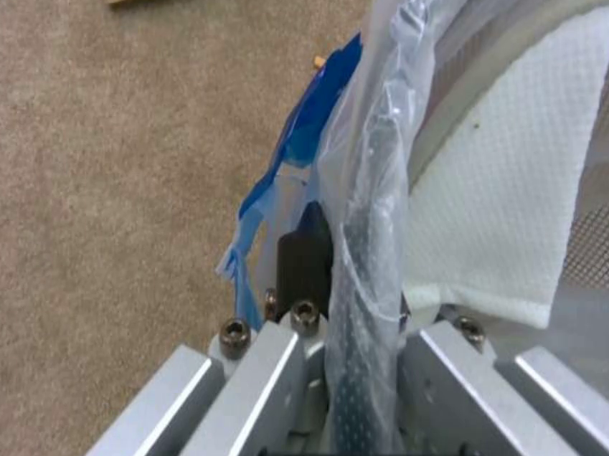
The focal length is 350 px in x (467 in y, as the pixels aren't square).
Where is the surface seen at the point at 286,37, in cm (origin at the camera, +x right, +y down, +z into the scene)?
(-2.6, -20.4, 49.9)

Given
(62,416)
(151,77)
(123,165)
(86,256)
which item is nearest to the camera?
(62,416)

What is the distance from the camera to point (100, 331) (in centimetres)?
34.4

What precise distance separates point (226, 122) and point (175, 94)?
0.07 meters

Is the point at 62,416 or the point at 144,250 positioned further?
the point at 144,250

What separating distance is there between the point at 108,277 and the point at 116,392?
0.290 ft

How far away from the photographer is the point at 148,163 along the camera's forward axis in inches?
15.90

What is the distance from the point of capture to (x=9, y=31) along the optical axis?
0.40 metres

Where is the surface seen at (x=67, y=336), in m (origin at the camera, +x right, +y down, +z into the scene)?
(-0.235, 0.081, 0.336)

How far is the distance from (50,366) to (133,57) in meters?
0.29

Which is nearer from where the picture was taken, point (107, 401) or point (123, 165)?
point (107, 401)

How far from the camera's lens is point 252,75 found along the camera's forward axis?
1.543 feet

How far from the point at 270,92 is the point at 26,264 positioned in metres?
0.32

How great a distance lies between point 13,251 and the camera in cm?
34.3

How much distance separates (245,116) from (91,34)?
0.21m

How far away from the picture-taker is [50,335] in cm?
33.2

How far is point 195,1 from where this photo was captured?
478mm

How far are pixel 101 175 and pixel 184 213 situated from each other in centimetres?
9.8

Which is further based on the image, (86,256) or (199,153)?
(199,153)

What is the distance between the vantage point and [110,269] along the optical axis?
36.2 cm

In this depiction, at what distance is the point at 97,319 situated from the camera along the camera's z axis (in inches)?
13.65

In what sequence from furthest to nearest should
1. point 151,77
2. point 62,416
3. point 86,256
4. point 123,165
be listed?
1. point 151,77
2. point 123,165
3. point 86,256
4. point 62,416

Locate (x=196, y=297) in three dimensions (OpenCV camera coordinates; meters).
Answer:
(-0.118, 0.057, 0.378)
